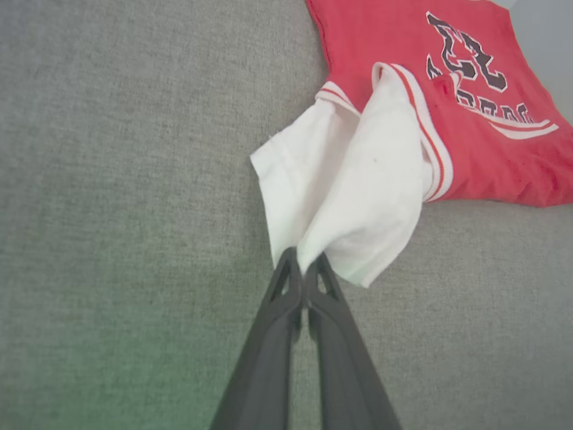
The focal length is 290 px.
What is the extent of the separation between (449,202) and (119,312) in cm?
17.6

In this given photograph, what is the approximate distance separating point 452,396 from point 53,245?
0.632 feet

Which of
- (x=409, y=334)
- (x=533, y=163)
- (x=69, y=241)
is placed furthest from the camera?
(x=533, y=163)

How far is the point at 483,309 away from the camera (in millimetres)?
162

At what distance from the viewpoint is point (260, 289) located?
124 mm

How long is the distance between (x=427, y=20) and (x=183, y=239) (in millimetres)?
236

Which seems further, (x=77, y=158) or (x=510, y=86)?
(x=510, y=86)

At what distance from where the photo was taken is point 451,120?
161 mm

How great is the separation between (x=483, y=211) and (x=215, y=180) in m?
0.168

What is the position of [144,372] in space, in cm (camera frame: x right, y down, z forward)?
(-5.0, 5.5, 10.5)

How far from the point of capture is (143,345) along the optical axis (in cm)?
10.7

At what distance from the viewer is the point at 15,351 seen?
96 mm

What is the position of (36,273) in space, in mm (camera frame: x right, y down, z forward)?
(-85, 20, 102)

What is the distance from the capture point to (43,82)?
4.63 inches

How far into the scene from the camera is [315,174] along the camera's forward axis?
123mm

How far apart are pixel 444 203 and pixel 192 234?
0.144 metres

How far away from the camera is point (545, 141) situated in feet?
0.657

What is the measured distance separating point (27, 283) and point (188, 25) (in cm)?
13.4

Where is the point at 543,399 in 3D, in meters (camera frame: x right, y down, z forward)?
(0.163, 0.119, 0.165)

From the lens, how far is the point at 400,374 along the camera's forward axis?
13.7cm

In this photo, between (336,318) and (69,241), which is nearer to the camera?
(336,318)

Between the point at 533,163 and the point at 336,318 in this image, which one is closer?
the point at 336,318

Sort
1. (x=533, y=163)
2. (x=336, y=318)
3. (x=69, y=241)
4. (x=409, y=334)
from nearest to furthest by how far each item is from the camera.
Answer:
(x=336, y=318) < (x=69, y=241) < (x=409, y=334) < (x=533, y=163)
